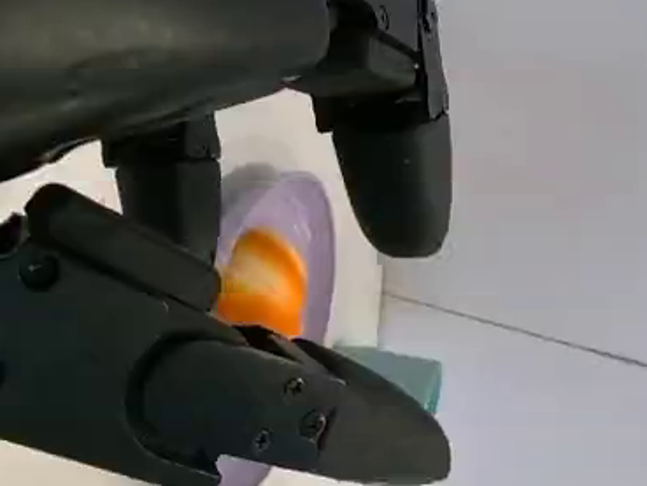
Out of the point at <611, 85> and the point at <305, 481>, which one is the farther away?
the point at <305, 481>
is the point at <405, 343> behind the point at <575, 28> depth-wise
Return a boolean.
true
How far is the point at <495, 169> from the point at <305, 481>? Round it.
about 35 centimeters
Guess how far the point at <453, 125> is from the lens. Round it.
about 66 centimeters
